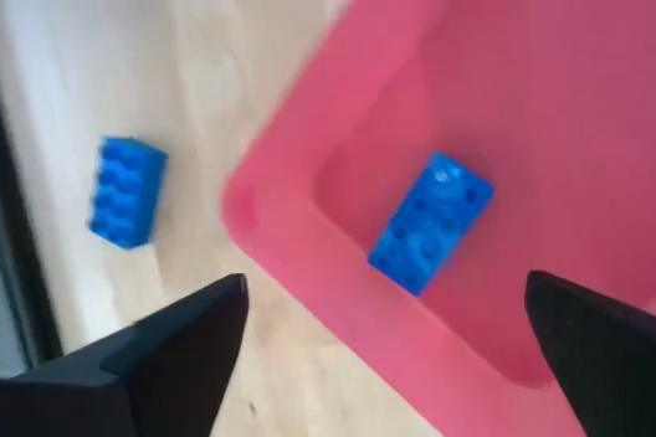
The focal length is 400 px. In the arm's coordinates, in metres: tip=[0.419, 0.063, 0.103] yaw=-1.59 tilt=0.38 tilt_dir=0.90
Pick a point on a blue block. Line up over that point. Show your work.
Blue block: pixel (445, 200)
Spot straight below the gripper: (427, 246)
Offset right in the image ≈ 0.008 m
Offset up in the image ≈ 0.022 m
Image right, in the arm's axes = (cos(yaw), sin(yaw)) = (cos(-1.59), sin(-1.59)) = (-0.019, -1.000)
Image up, in the arm's axes = (-sin(yaw), cos(yaw)) = (1.000, -0.019)
Move = offset right × image right + offset up × image up = 0.008 × (-0.019, -1.000) + 0.022 × (1.000, -0.019) = (0.022, -0.008) m
Goal = tip + move = (0.419, 0.063) + (0.022, -0.008) = (0.441, 0.055) m
Distance to move = √(0.022² + (-0.008)²) = 0.023 m
Already lined up (within 0.02 m)? 0.023 ≥ 0.02, so no
